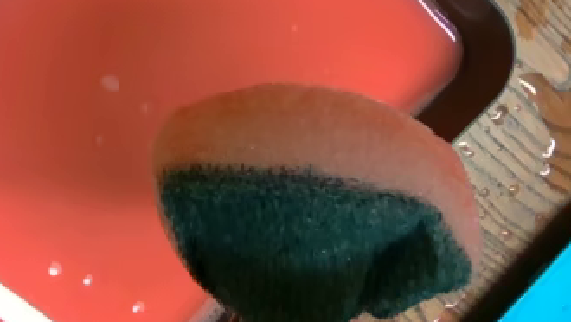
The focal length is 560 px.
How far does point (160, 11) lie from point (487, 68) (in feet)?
0.448

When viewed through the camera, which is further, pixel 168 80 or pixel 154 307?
pixel 154 307

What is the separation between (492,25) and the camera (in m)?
0.215

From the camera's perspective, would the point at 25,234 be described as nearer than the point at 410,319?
Yes

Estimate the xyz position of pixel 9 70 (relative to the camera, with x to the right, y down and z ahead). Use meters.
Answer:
(-0.115, -0.038, 0.233)

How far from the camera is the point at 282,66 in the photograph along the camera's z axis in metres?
0.240

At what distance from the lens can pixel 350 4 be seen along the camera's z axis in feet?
0.773

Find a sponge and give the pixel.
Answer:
[312, 205]

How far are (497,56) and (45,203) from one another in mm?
200

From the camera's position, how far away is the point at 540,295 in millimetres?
280

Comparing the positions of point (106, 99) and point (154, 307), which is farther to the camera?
point (154, 307)

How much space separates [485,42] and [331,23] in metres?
0.064

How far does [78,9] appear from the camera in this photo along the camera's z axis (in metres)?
0.229

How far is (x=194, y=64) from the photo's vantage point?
238mm

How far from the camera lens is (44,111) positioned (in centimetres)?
23.8

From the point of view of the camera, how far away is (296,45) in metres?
0.238

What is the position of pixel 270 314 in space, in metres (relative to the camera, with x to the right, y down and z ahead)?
(-0.002, 0.019, 0.070)

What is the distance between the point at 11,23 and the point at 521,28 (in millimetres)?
222
